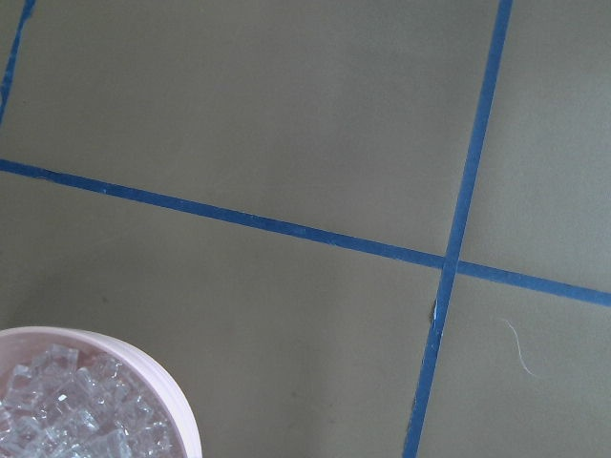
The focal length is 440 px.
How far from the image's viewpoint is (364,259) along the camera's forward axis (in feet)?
1.15

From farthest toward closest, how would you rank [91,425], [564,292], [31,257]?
[31,257]
[564,292]
[91,425]

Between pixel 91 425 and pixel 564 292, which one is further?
pixel 564 292

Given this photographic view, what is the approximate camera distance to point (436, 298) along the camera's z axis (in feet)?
1.13

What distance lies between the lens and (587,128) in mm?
346

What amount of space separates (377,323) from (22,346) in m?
0.26

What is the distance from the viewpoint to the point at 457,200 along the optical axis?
0.35m

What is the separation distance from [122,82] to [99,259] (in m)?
0.15

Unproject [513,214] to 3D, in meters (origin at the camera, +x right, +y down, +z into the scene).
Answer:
(0.162, -0.010, 0.346)

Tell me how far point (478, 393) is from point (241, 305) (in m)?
0.20

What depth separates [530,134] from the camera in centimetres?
34.9

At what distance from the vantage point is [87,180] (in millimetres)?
374

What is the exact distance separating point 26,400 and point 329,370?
8.83 inches

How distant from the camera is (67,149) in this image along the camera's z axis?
1.237ft

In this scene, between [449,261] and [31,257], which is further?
[31,257]

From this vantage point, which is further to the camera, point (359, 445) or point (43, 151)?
point (43, 151)

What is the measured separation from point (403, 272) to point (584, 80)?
20.9cm

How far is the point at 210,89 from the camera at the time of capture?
0.37 metres

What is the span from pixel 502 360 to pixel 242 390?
204 mm

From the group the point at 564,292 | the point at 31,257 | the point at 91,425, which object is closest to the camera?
the point at 91,425

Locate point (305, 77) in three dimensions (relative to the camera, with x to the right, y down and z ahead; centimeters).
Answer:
(-0.1, -12.4, 36.5)

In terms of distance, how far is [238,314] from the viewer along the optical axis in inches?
14.03

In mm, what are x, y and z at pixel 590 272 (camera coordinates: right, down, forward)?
(218, 35, 339)
